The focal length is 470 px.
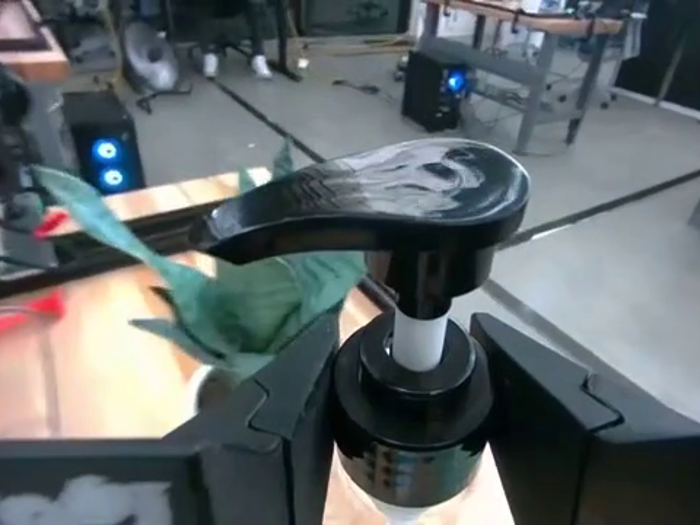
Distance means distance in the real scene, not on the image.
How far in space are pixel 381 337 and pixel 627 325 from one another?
2.015m

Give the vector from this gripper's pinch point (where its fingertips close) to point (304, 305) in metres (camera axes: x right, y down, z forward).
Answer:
(-0.040, 0.006, 0.158)

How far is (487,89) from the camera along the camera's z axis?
3436 millimetres

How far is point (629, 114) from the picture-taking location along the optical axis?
4100 millimetres

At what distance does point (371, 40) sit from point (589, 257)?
4.298 meters

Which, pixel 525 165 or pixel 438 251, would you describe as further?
pixel 525 165

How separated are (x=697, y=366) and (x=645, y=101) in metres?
3.798

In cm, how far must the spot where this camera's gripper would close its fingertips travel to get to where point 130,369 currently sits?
39.3

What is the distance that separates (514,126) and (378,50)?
247.6 cm

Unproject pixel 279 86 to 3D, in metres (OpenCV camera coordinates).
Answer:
(-0.606, -1.515, 4.103)

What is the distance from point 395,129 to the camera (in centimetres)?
346.6

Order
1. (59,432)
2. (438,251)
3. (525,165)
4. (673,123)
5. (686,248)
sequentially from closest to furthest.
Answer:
(438,251), (59,432), (686,248), (525,165), (673,123)

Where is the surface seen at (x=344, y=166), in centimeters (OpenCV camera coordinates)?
(-0.1, -1.5, 7.7)

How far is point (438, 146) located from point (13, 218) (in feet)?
1.898

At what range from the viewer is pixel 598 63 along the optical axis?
3.153 meters

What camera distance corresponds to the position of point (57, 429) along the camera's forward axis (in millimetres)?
378

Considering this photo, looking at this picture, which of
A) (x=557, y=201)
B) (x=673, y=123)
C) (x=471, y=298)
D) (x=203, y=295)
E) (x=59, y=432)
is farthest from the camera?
(x=673, y=123)

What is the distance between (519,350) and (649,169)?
363.2 cm

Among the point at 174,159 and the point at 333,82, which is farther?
the point at 333,82

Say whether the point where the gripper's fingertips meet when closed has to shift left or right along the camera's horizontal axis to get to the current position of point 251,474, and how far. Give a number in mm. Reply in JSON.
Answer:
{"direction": "left", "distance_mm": 25}

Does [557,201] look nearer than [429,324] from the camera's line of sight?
No

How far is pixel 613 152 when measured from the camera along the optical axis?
3.303 m

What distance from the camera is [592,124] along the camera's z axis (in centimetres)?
376.8

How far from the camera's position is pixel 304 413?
67mm

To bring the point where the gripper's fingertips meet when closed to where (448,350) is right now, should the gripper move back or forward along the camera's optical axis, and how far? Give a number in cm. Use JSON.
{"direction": "back", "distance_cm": 2.3}

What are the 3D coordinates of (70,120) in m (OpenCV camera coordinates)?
(-1.087, -0.554, 1.877)

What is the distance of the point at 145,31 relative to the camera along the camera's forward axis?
3.483 meters
